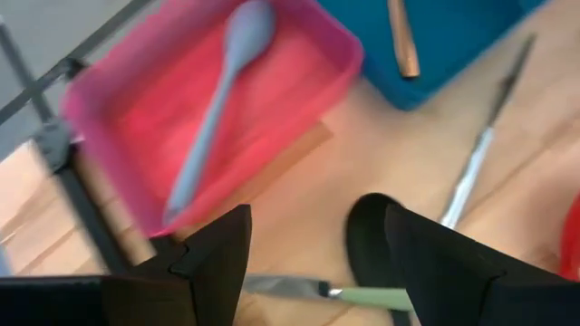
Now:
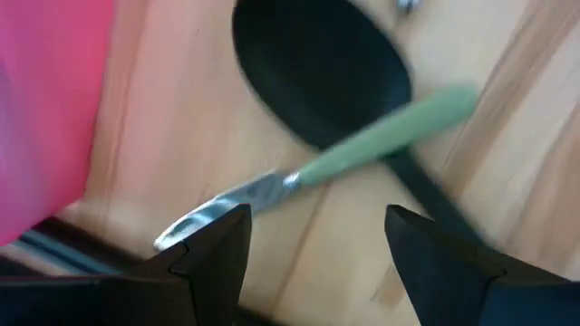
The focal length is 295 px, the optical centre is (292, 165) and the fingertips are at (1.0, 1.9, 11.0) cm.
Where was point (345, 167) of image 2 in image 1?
[366, 302]
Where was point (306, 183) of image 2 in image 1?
[342, 299]
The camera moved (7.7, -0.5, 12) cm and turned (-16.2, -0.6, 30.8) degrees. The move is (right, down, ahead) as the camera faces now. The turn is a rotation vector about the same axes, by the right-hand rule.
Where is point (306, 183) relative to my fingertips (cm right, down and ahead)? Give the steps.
Match in image 1: (342, 299)
Lens distortion: small
Without the rotation = (342, 299) rotated by (16.2, 0.6, -30.8) degrees = (378, 170)
Shift in x = 378 − 306 = 72 px
Pixels from centre = 378 − 292 = 86 px
Depth = (focal length × move right − pixels from centre × move ahead) ÷ shift = (295 × 7.7 − 86 × 12) ÷ 72 = (2271.5 − 1032) ÷ 72 = 1239.5 ÷ 72 = 17.2 cm
Right of the camera = (x − centre x) × depth ÷ focal length = (306 − 292) × 17.2 ÷ 295 = 0.8 cm
Down from the camera = (y − centre y) × depth ÷ focal length = (183 − 165) × 17.2 ÷ 295 = 1.0 cm
From the fingertips = (right, down, depth) − fingertips = (0.8, 1.0, 17.2) − (1.0, 1.9, 11.0) = (-0.2, -0.9, 6.2) cm
Is that point where the fingertips would close? no
